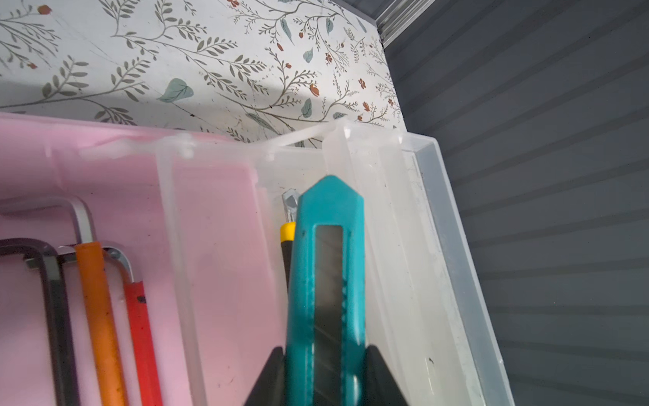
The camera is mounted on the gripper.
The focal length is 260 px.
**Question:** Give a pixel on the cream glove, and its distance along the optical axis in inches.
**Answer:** can't see any cream glove

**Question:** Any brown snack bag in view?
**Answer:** no

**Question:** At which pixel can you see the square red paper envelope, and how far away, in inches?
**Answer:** not found

